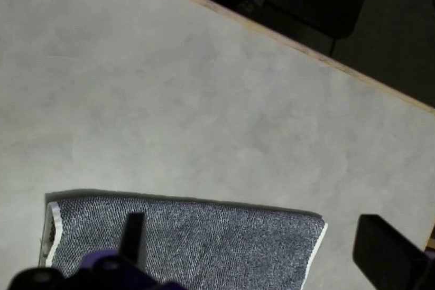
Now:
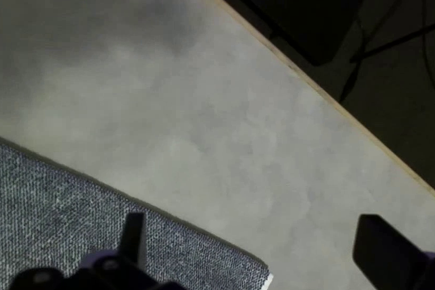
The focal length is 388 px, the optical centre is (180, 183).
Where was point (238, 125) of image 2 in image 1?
[286, 122]
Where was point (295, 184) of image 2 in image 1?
[335, 151]
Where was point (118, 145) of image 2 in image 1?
[204, 169]
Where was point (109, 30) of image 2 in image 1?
[181, 88]
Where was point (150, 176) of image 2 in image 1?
[231, 182]
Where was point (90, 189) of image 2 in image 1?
[194, 208]
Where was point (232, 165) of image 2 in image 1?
[287, 153]
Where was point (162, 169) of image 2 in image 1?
[238, 174]
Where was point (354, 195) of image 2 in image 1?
[381, 142]
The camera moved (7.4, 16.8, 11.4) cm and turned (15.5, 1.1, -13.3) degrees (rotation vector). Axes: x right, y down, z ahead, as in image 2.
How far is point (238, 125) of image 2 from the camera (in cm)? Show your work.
In image 1: (286, 122)
Lens distortion: small
Corrected for the turn = (286, 122) rotated by (-15.5, -1.1, 13.3) degrees = (277, 252)
Disparity in y = 252 - 125 = 127 px
Pixels from centre = 252 - 183 = 69 px
Depth = (focal length · move down - pixels from centre · move ahead) / disparity = (388 · 16.8 - 69 · 11.4) / 127 = (6518.4 - 786.6) / 127 = 5731.8 / 127 = 45.1 cm
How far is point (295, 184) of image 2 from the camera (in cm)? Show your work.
In image 1: (335, 151)
Lens distortion: small
Corrected for the turn = (335, 151) rotated by (-15.5, -1.1, 13.3) degrees = (321, 293)
Disparity in y = 293 - 184 = 109 px
Pixels from centre = 293 - 183 = 110 px
Depth = (focal length · move down - pixels from centre · move ahead) / disparity = (388 · 16.8 - 110 · 11.4) / 109 = (6518.4 - 1254) / 109 = 5264.4 / 109 = 48.3 cm
